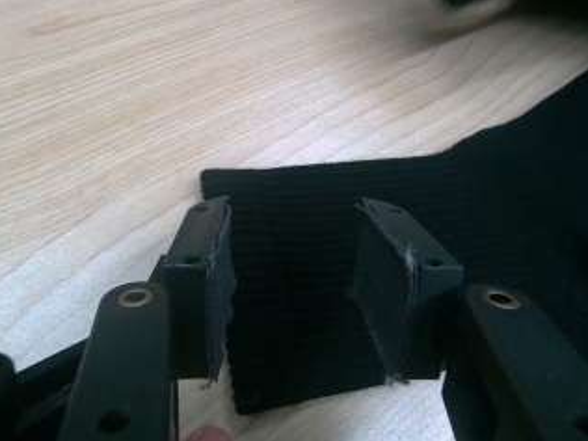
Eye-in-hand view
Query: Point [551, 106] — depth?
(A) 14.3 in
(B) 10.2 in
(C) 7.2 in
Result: C
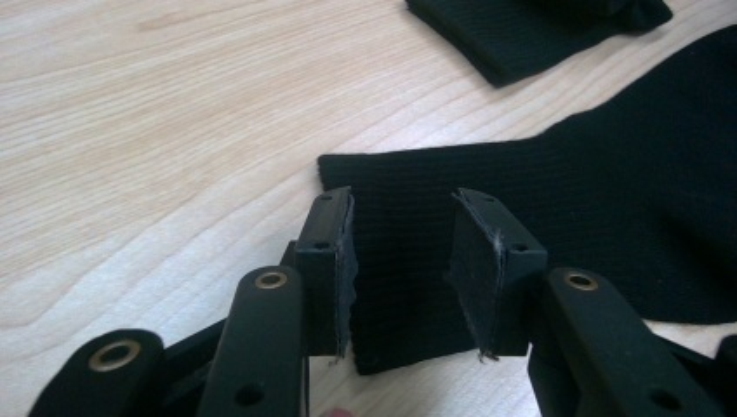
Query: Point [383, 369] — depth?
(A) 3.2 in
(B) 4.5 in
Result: B
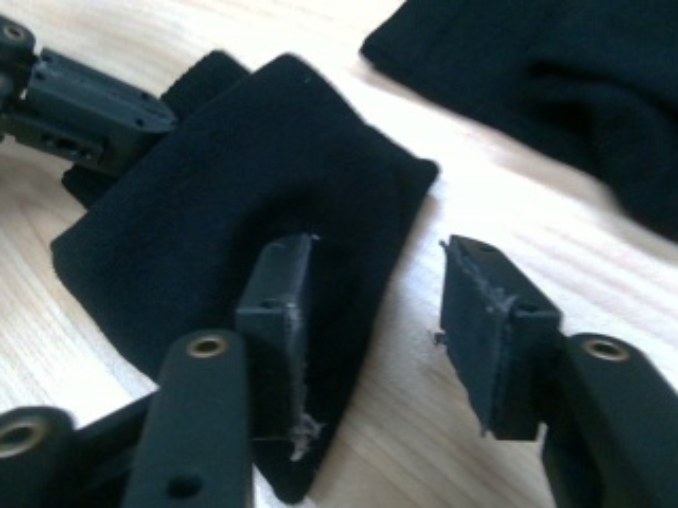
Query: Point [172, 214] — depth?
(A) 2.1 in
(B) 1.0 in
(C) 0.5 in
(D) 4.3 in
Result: D
